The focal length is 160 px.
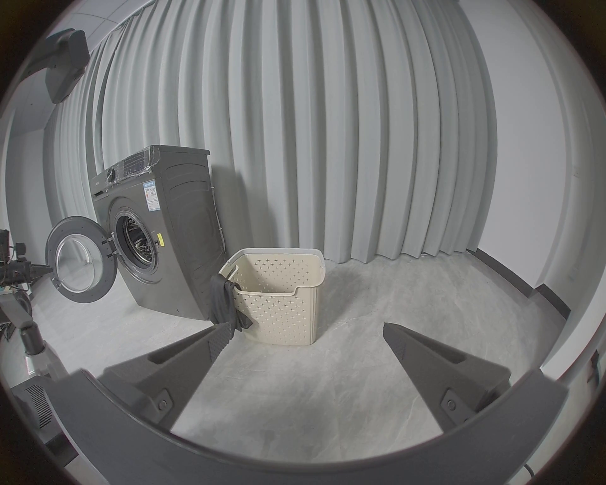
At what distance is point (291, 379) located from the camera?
0.500 m

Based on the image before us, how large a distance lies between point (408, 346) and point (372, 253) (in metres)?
1.240

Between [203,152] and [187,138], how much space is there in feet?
1.171

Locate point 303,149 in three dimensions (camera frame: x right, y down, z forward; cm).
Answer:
(0.0, -56.3, 91.4)

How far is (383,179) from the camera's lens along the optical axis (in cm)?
98.8

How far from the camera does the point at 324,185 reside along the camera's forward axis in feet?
3.373

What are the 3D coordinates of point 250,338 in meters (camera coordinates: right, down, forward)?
(-0.237, 0.430, 0.649)

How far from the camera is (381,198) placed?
3.415 ft

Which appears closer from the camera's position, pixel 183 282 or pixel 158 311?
pixel 183 282

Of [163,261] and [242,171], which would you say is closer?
[163,261]

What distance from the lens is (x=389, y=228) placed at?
44.97 inches

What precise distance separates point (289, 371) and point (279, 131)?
1192mm

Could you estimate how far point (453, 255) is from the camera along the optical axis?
4.025 ft

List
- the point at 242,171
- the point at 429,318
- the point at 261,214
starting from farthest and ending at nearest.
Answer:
the point at 261,214
the point at 242,171
the point at 429,318

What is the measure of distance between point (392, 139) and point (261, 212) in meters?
1.019

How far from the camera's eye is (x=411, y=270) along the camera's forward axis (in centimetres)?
109.4

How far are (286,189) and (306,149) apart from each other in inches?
10.93

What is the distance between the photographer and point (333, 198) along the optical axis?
1.051 m

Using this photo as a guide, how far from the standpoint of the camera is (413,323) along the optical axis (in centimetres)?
68.1

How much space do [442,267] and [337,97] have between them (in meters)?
1.444

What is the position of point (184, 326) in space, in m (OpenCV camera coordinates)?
(-0.638, 0.449, 0.699)

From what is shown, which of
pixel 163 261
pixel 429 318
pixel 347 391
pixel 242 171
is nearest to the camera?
pixel 347 391

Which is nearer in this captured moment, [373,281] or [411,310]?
[411,310]
